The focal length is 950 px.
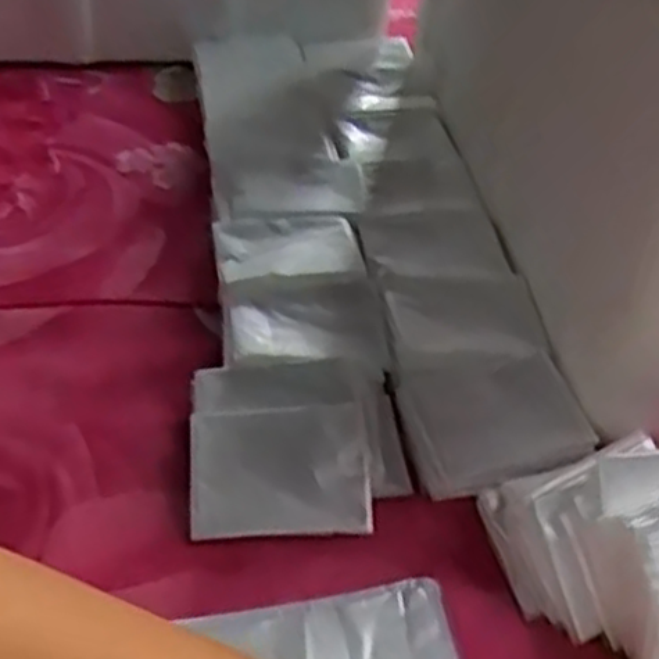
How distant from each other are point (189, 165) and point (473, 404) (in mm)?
313

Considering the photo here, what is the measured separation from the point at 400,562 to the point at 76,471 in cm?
16.3

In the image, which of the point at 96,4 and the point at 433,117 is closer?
the point at 433,117

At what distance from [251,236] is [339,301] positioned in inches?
3.22

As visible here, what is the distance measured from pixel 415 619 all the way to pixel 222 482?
10.8 centimetres

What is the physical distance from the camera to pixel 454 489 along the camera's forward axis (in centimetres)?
46.7

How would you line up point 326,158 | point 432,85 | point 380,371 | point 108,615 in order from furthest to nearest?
point 432,85 → point 326,158 → point 380,371 → point 108,615

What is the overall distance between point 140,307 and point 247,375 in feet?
0.335

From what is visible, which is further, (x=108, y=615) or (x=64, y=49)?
(x=64, y=49)

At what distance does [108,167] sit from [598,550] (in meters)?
0.434

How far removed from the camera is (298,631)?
0.414 m

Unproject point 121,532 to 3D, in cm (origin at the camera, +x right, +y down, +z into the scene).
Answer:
(-9.7, 9.5, 45.0)

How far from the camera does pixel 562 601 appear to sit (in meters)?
0.425

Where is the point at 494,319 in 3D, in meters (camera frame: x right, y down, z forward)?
(0.093, -0.005, 0.532)

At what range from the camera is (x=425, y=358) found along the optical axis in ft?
1.684

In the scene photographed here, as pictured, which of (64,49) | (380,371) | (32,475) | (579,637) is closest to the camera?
(579,637)

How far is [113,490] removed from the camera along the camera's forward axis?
1.539ft

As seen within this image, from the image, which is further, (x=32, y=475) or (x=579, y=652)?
(x=32, y=475)

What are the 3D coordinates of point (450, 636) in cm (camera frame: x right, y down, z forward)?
(5.2, 13.2, 41.4)

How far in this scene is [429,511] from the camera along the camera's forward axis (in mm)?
465

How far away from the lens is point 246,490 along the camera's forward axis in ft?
1.472

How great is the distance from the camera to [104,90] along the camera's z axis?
2.487ft

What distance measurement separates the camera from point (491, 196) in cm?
62.5
